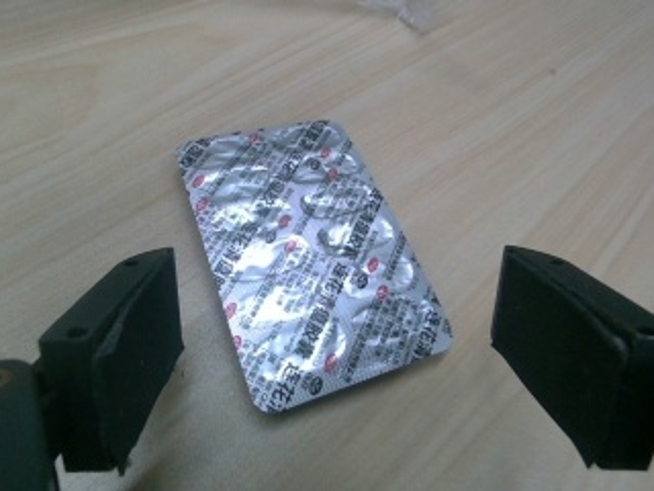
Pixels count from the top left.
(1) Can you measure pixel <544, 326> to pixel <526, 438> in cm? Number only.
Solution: 5.3
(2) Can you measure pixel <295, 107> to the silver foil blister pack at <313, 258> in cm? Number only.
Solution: 7.2
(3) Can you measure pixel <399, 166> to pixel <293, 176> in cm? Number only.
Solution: 4.6
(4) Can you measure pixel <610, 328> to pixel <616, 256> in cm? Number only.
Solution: 10.9
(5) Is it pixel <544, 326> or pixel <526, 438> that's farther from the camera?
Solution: pixel <526, 438>
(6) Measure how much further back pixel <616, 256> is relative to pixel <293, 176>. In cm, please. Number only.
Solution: 2.8
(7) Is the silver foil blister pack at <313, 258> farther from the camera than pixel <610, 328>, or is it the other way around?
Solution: silver foil blister pack at <313, 258>
